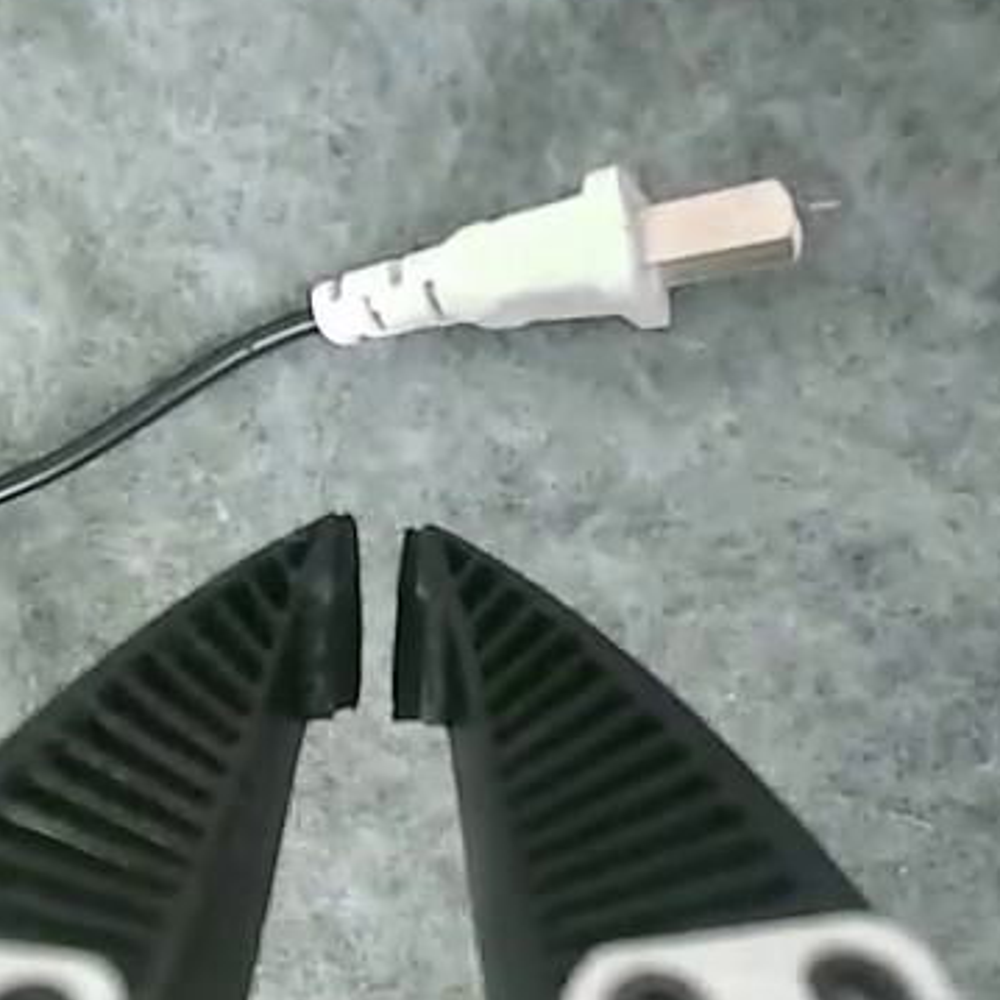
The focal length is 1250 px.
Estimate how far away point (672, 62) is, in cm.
14.4
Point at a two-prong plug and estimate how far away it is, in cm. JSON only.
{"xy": [522, 271], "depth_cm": 13.2}
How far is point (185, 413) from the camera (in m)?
0.15
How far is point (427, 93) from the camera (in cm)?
14.7
